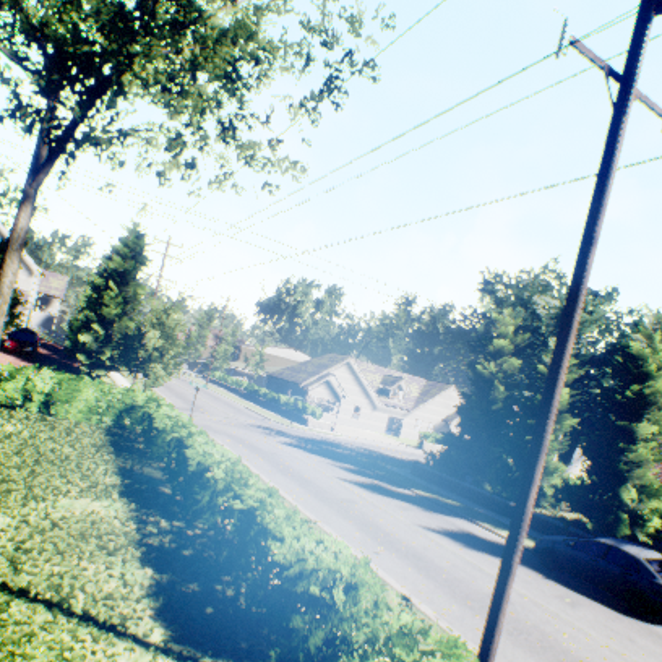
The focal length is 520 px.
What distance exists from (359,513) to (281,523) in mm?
10414

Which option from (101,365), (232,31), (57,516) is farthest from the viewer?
(101,365)

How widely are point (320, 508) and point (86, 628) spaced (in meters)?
11.0

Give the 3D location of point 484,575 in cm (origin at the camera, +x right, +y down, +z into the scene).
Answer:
(443, 710, 1427)

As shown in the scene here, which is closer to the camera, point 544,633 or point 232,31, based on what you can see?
point 544,633

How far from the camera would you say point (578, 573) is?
51.6ft

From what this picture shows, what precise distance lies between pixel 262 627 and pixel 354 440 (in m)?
35.9

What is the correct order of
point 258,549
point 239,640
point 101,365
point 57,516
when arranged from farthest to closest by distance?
point 101,365 → point 57,516 → point 258,549 → point 239,640

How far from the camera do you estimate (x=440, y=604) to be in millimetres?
11292

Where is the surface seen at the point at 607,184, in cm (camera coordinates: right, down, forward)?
(347, -179, 669)

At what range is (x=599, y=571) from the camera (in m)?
15.2

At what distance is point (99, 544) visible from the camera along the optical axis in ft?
33.0

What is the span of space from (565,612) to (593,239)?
10.8 meters

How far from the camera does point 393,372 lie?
66.8m

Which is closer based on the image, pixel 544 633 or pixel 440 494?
pixel 544 633

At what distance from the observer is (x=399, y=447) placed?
47532mm

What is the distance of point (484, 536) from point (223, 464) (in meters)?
11.7

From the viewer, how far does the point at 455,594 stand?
12.1 meters

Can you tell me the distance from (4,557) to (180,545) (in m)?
3.41

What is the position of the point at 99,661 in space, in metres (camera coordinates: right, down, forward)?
(-3.03, 4.36, 6.43)

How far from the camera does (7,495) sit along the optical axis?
11.5m

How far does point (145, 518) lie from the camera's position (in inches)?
485

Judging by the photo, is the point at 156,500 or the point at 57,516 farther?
the point at 156,500
